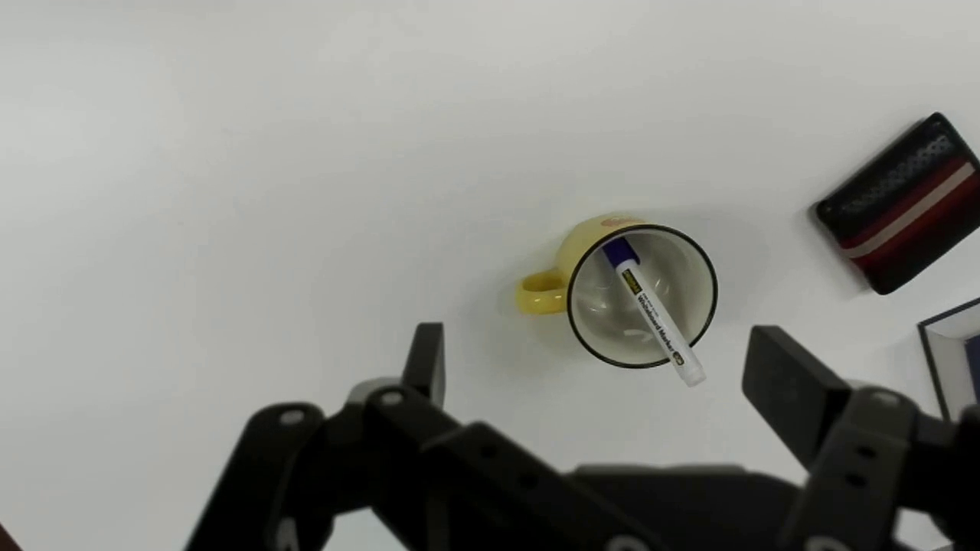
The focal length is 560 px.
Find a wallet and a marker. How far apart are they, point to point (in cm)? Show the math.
Wallet: at (899, 207), depth ≈ 40.8 cm
Marker: at (655, 311), depth ≈ 36.6 cm
Offset in the image plane ≈ 20.3 cm
Depth offset = 40.8 − 36.6 = 4.2 cm
Total distance = √(offset in the image plane² + depth offset²) = √(20.3² + 4.2²) = 20.7 cm
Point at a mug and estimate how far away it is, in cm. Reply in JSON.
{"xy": [681, 267], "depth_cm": 39.0}
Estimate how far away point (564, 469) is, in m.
0.486
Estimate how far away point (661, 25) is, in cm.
39.0
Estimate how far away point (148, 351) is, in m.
0.446
